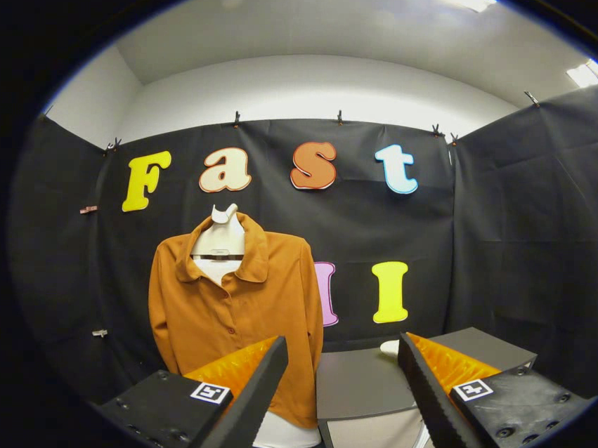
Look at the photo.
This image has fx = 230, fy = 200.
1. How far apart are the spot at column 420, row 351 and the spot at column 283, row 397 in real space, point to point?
50.2 cm.
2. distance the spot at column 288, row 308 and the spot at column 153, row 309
34.8 cm.
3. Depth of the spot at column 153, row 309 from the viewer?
44.8 cm.
